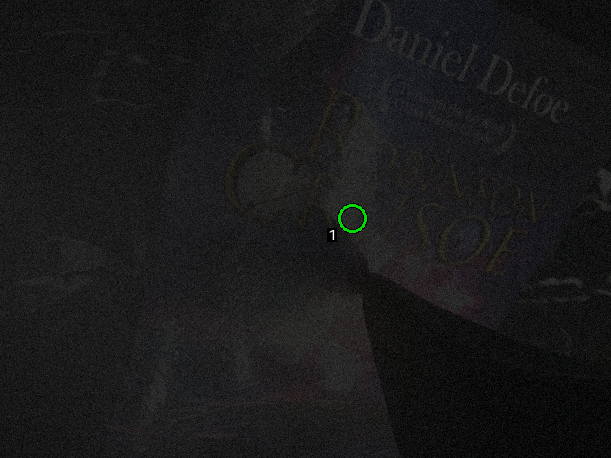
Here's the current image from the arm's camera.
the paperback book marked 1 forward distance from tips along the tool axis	12 millimeters
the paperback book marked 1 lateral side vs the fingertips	right
